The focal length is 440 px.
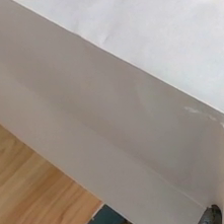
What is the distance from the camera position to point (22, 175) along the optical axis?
0.335m

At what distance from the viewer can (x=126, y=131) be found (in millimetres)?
143

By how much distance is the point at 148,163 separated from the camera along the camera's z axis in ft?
0.483

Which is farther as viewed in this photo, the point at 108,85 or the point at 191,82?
the point at 108,85

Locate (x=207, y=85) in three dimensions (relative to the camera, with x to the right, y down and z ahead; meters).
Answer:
(0.023, -0.007, 0.106)

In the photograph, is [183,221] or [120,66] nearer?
[120,66]

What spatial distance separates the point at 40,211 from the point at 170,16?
247 millimetres

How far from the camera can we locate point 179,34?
114 mm

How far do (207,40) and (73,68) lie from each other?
0.148 ft

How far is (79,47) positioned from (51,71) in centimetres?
2.7

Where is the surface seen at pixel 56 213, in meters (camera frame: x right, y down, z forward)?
(-0.040, 0.075, 0.338)

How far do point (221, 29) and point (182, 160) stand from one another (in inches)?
1.60

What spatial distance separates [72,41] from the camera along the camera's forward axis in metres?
0.129

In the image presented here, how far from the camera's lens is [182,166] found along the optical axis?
5.19 inches

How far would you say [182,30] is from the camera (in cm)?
11.4

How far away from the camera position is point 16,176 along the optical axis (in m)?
0.333

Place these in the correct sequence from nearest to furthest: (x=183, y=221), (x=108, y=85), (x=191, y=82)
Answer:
1. (x=191, y=82)
2. (x=108, y=85)
3. (x=183, y=221)
